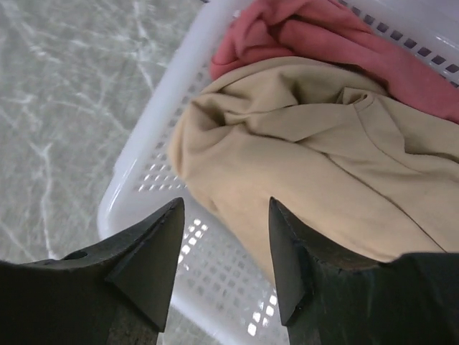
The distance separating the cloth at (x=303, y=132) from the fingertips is 0.077 m.
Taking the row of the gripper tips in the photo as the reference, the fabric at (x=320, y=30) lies above it.
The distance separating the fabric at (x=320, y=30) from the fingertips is 0.130 m.
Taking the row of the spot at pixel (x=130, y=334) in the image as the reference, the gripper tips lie above it.
